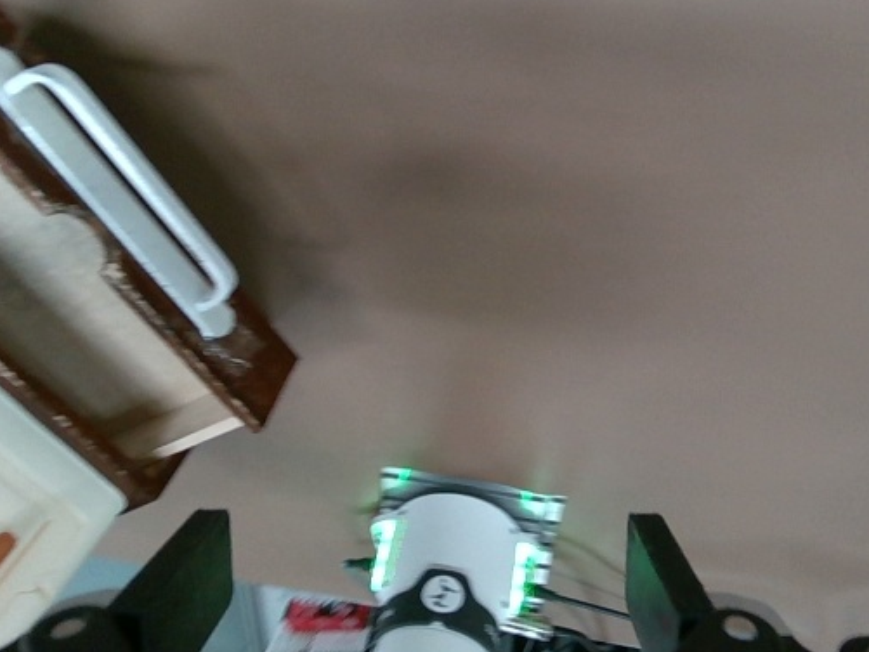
[request] Find: distance between gripper tips and the drawer at (18,285). No need to be exact. Write numbers in words.
[reply] Three hundred ninety-nine millimetres.
